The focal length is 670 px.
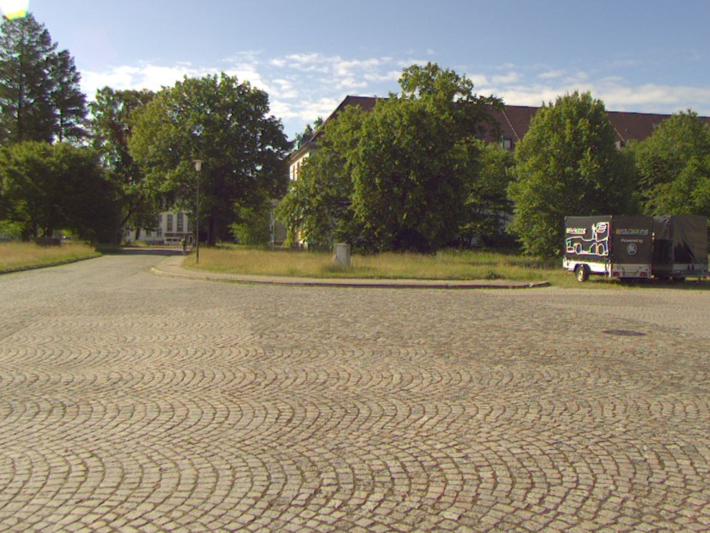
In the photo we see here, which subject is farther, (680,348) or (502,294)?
(502,294)

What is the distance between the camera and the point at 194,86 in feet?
221

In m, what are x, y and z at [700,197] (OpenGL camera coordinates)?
(33.50, 6.44, -66.58)

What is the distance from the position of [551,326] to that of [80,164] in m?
66.7

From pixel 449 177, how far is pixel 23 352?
118 feet

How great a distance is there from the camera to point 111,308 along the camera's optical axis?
43.4ft

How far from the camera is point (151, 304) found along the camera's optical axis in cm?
1407

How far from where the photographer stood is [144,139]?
7225cm

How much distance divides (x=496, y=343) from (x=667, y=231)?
17257 mm

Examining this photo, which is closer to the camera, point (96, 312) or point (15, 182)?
point (96, 312)

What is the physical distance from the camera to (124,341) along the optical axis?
9.22m

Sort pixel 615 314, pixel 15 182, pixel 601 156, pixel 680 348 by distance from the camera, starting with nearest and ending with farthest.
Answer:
pixel 680 348, pixel 615 314, pixel 601 156, pixel 15 182

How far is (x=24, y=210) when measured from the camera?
7368 cm

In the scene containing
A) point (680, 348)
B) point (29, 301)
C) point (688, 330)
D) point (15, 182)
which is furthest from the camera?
point (15, 182)

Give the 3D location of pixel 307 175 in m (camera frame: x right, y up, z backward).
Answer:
(-3.36, 6.14, -47.05)

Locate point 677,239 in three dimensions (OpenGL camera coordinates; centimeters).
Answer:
(1141, 96, -2435)

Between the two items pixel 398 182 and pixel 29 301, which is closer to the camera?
pixel 29 301

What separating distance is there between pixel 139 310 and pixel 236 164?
55056mm

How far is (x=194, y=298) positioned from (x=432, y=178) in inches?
1086

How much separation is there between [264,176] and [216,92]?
9.94 m

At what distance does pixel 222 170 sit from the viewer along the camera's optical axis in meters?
71.5

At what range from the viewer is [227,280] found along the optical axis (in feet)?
73.5

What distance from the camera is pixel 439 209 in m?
43.2
